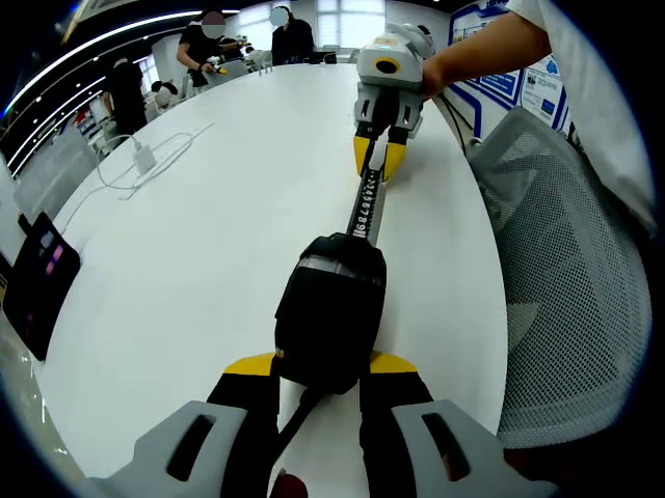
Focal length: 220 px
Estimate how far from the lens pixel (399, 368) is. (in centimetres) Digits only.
8.6
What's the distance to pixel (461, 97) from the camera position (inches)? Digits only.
91.2
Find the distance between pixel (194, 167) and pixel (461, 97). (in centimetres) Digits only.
386.2
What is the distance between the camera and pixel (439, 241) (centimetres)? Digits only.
21.0
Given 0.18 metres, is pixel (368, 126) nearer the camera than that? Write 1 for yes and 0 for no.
0
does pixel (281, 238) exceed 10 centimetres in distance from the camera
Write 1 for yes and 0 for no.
1
